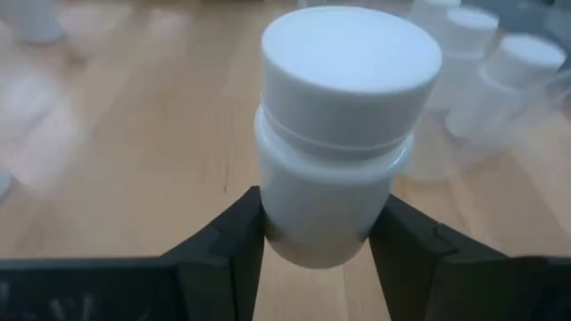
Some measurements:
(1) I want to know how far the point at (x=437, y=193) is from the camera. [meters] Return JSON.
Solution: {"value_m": 0.193}
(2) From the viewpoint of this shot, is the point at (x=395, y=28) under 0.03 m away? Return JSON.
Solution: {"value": false}
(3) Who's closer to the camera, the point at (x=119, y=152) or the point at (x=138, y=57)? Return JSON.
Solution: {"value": "point at (x=119, y=152)"}
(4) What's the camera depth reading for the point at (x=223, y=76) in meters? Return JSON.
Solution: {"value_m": 0.279}
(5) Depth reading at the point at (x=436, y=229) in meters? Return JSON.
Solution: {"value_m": 0.073}
